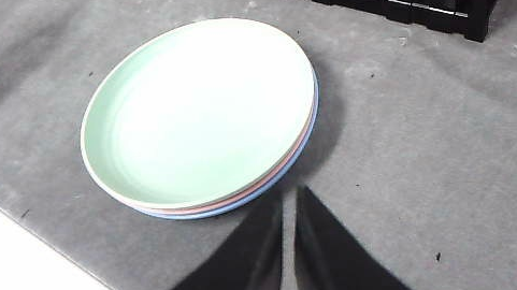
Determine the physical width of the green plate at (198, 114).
~20.2 cm.

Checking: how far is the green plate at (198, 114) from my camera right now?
~44.3 cm.

